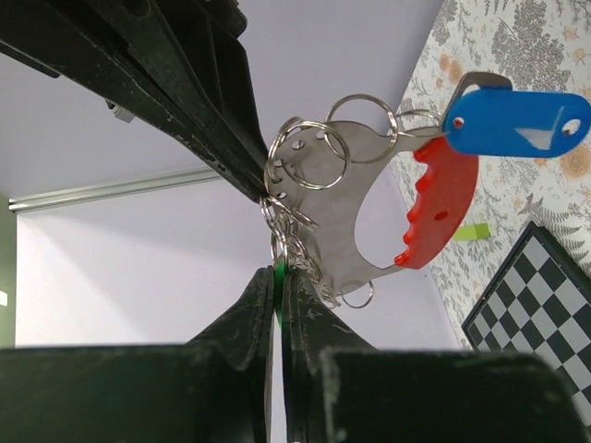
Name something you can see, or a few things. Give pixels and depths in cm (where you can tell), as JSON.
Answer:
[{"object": "green-headed key", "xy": [277, 288], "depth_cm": 12.0}, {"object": "blue-headed key", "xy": [514, 122]}, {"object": "red grip", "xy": [442, 194], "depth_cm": 16.9}]

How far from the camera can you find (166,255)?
93.4 cm

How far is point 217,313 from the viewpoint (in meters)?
0.887

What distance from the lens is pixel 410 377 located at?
0.104ft

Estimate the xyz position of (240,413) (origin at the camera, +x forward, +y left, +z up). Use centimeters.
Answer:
(5.2, 0.7, -2.5)

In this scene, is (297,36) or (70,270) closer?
(297,36)

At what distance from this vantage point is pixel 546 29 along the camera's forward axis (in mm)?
489

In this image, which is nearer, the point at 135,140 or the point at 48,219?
the point at 135,140

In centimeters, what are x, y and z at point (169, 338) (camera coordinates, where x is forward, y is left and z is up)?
(86.4, 27.7, -25.7)

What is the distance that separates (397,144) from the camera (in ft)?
0.483

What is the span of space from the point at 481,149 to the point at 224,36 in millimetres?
116

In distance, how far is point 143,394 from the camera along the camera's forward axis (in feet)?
0.100

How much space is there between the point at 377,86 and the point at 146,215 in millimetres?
621

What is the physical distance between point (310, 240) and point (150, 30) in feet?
0.305

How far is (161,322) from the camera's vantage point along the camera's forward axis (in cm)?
87.6

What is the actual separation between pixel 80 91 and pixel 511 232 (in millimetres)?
772

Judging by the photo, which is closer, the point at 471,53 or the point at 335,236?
the point at 335,236

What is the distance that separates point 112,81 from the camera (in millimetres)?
133
